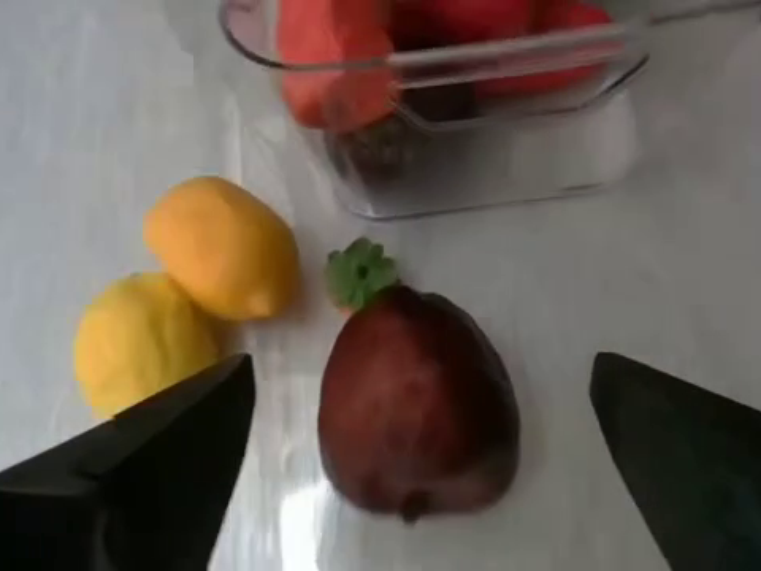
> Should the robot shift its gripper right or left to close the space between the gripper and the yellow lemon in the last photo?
Left
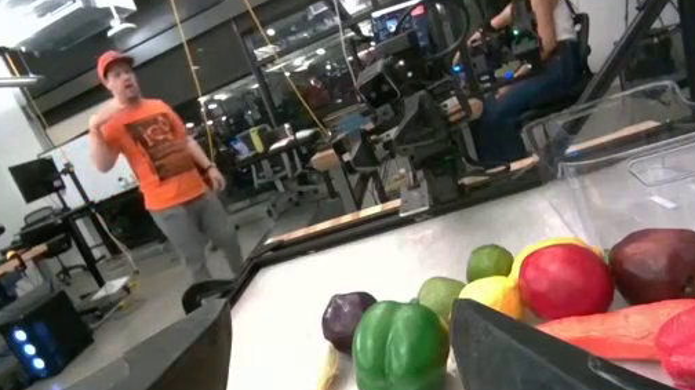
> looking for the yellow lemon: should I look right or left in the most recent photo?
Right
